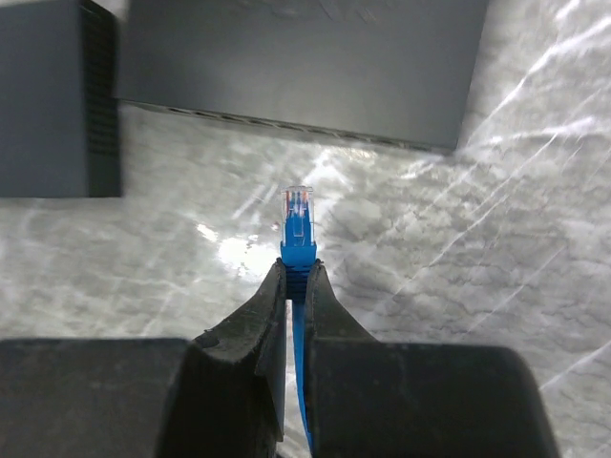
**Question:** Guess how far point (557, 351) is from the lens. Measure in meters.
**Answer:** 0.163 m

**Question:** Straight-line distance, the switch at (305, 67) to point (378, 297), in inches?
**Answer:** 4.3 in

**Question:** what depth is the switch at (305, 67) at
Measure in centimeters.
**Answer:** 15.7 cm

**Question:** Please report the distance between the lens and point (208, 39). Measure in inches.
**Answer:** 6.5 in

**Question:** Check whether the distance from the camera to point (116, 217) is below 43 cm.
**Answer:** Yes

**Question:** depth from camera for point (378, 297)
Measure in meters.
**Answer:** 0.180 m

